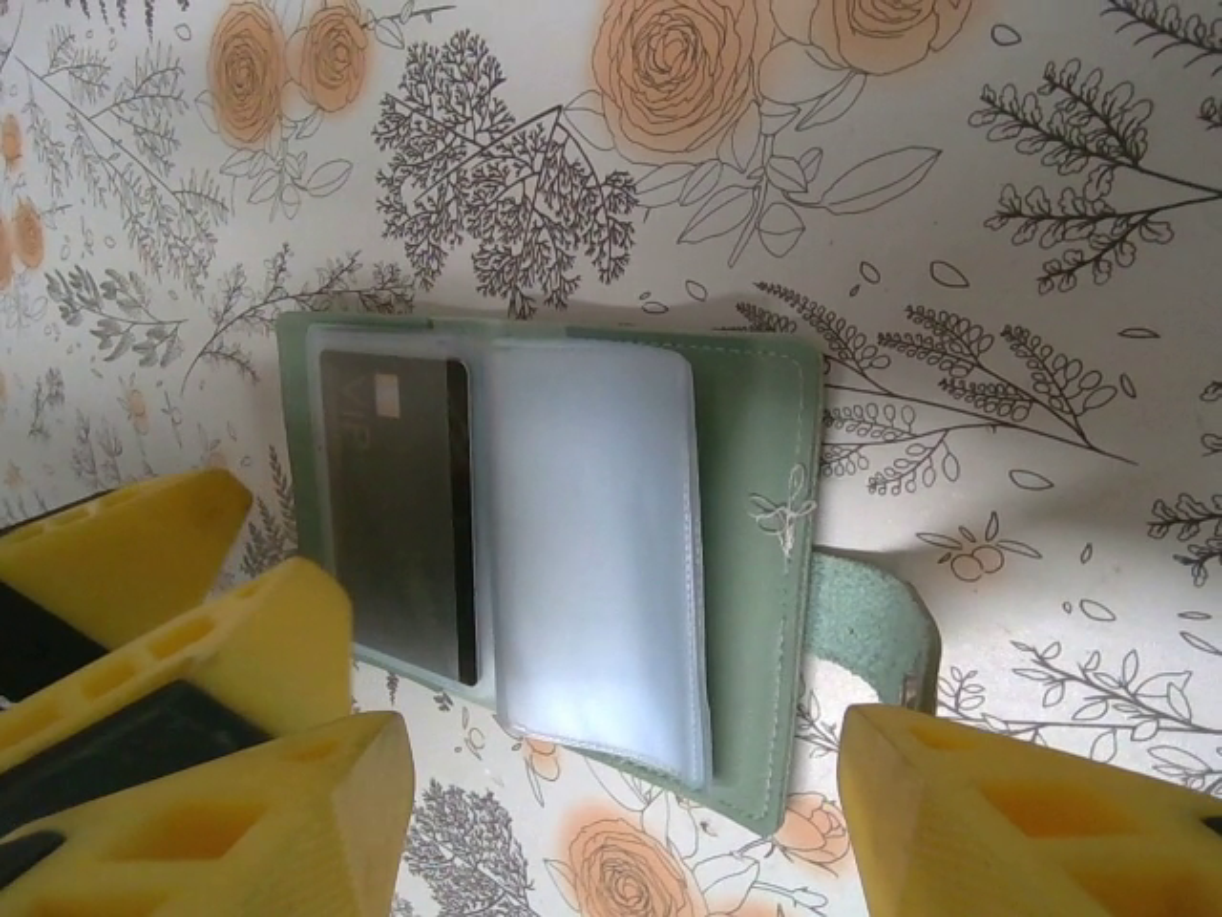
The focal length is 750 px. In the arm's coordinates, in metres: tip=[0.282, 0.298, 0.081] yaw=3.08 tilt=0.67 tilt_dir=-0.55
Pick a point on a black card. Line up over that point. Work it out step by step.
Black card: pixel (396, 411)
Spot straight below the gripper: (814, 596)
Error right in the image ≈ -0.106 m
Error up in the image ≈ 0.035 m
Image right, in the arm's axes = (cos(yaw), sin(yaw)) = (cos(3.08), sin(3.08)) = (-0.998, 0.062)
Image up, in the arm's axes = (-sin(yaw), cos(yaw)) = (-0.062, -0.998)
Move = error right × image right + error up × image up = -0.106 × (-0.998, 0.062) + 0.035 × (-0.062, -0.998) = (0.104, -0.042) m
New position = tip + move = (0.282, 0.298) + (0.104, -0.042) = (0.386, 0.256) m
Length of the move = √(0.104² + (-0.042)²) = 0.112 m
Already lined up (within 0.02 m)? 0.112 ≥ 0.02, so no
